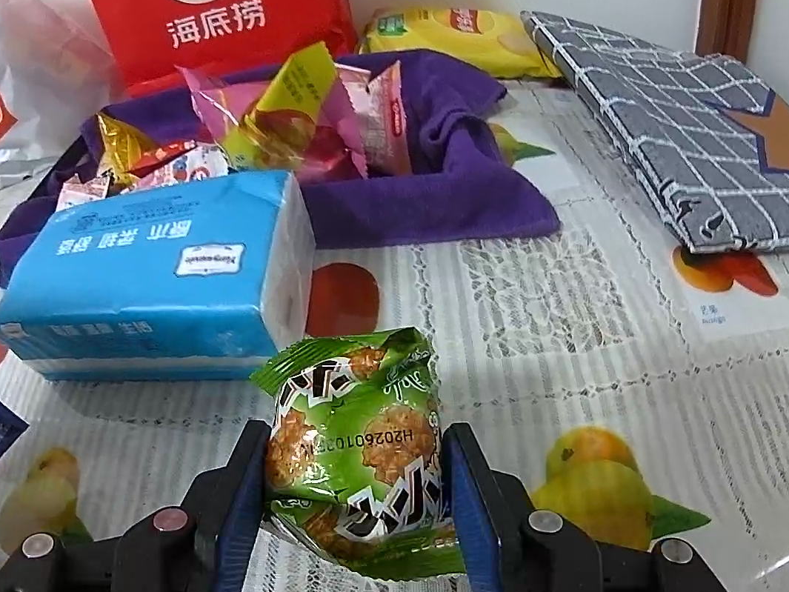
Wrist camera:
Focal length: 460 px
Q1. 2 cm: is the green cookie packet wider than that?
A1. Yes.

